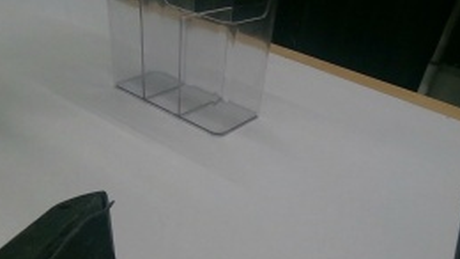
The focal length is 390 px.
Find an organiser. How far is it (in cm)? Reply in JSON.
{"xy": [190, 18], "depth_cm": 26.8}
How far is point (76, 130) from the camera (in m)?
0.284
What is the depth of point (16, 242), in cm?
6.7
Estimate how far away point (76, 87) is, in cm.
34.0
